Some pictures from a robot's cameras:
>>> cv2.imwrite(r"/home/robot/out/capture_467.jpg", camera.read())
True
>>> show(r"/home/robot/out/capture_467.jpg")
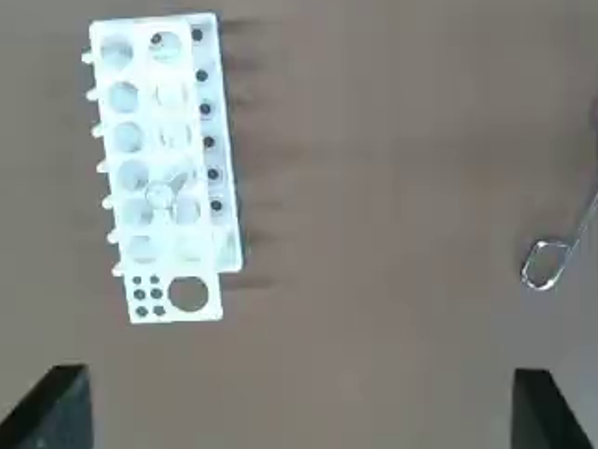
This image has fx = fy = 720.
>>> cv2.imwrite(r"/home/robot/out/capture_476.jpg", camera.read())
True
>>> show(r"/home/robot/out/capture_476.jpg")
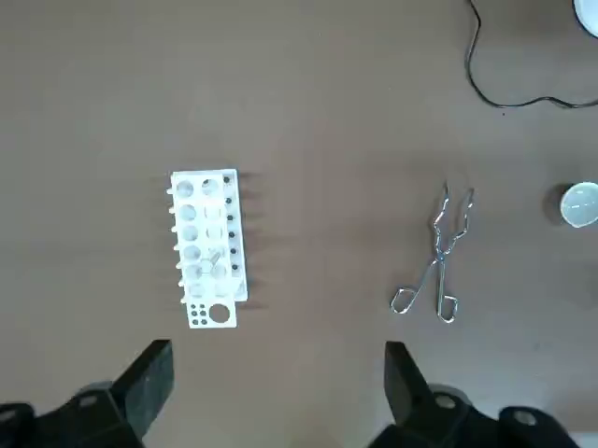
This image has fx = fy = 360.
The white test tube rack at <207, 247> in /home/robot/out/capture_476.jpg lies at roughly 500 mm from the camera.
